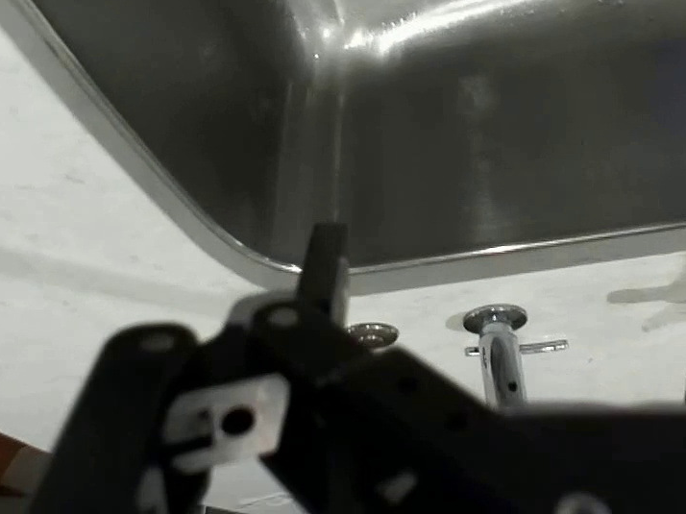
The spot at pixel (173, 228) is 0.0 centimeters above the counter.
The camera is 23.0 centimeters above the counter.
